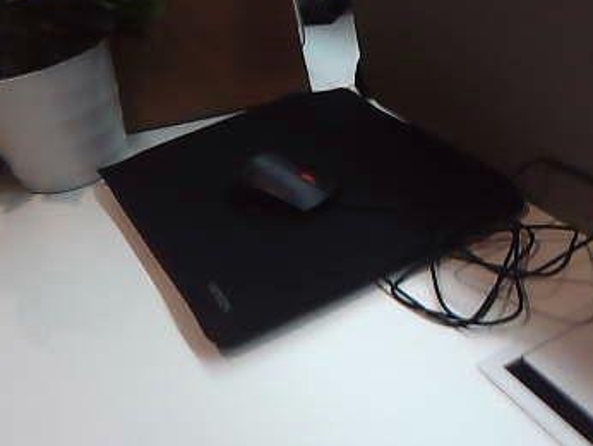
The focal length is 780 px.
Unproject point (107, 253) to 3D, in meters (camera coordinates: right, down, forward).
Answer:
(-0.170, 0.027, 0.728)

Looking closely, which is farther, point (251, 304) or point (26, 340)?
point (26, 340)

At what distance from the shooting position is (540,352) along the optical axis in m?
0.496

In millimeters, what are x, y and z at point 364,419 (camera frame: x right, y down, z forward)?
(42, 122, 483)

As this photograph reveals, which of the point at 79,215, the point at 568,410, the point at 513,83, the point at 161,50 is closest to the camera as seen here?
the point at 568,410

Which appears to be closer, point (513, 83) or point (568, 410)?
point (568, 410)

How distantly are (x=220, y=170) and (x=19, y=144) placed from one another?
0.697 ft

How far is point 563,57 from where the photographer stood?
20.37 inches

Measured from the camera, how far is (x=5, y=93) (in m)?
0.783

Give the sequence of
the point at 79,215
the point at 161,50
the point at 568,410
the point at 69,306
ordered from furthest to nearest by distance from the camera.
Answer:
1. the point at 161,50
2. the point at 79,215
3. the point at 69,306
4. the point at 568,410

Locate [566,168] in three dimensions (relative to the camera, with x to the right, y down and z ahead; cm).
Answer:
(20.1, -4.0, 56.4)

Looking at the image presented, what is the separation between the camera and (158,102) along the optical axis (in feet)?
3.017

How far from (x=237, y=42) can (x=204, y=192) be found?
24.4cm

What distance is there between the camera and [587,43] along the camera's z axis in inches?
19.27

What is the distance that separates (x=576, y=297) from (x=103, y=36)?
0.536 meters

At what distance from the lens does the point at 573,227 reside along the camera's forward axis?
23.17 inches

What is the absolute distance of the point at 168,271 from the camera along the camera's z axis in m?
0.635

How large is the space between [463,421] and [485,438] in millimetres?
19

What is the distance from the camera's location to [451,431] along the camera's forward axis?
45.9 centimetres

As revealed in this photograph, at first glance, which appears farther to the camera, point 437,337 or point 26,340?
point 26,340

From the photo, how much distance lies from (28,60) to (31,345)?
294mm

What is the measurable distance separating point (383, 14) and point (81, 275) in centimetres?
36.4

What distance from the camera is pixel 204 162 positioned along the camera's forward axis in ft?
2.578
